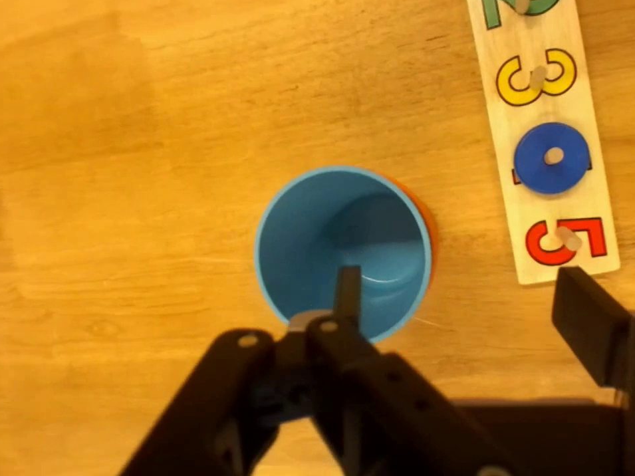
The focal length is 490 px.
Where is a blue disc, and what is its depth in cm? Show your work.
Position in the image: (548, 179)
Endpoints: (514, 158), (589, 158)
Apparent size = 589 - 514 = 75 px
Actual size ~ 3.8 cm
Depth = focal length * actual size / apparent size = 490 * 3.8 / 75 = 24.8 cm
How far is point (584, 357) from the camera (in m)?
0.15
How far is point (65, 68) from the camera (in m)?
0.35
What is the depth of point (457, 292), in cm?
30.0
